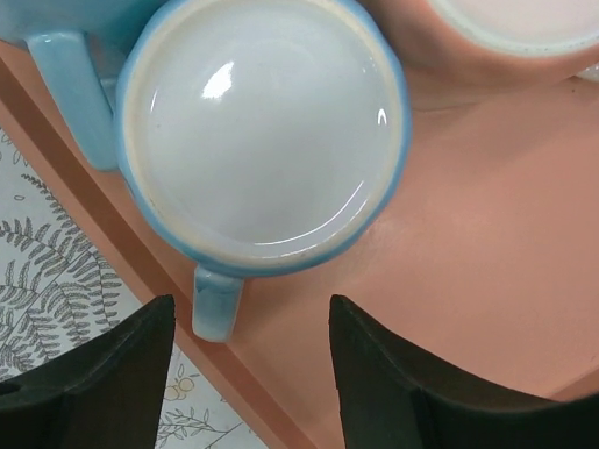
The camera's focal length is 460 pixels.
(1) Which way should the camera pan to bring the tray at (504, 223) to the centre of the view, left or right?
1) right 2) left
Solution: 1
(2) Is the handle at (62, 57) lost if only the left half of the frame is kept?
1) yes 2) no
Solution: 2
